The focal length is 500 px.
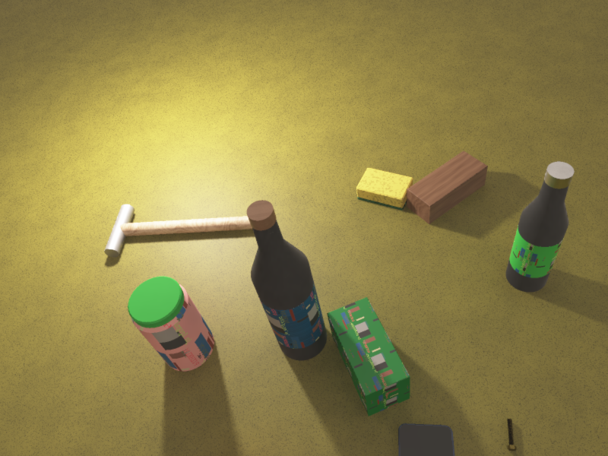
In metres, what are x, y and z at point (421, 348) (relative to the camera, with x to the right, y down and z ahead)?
(0.173, 0.177, 0.740)

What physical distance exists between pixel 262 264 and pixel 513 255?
38.5cm

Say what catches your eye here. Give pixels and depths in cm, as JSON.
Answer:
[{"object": "hammer", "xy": [166, 227], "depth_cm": 94.5}, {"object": "block", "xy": [446, 187], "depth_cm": 86.6}, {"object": "jar", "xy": [171, 323], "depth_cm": 67.7}, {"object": "bottle", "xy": [286, 287], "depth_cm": 61.2}]

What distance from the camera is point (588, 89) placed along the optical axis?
1040 mm

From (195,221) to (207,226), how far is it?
0.026 metres

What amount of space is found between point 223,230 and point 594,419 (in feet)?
2.119

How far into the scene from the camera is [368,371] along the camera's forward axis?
0.652 metres

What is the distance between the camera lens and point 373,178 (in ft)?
3.048

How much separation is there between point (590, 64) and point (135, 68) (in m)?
1.121

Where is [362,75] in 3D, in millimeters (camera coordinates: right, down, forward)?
(139, -361, 1192)

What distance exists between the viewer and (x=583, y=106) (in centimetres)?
100.9

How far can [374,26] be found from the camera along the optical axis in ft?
4.333

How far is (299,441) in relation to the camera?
68.3cm

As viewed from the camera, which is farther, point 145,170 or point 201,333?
point 145,170

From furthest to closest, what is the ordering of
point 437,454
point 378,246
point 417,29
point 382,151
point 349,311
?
point 417,29
point 382,151
point 378,246
point 349,311
point 437,454

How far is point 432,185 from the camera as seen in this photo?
87.3cm

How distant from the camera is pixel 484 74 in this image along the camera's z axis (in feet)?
3.689

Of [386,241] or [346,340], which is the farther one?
[386,241]
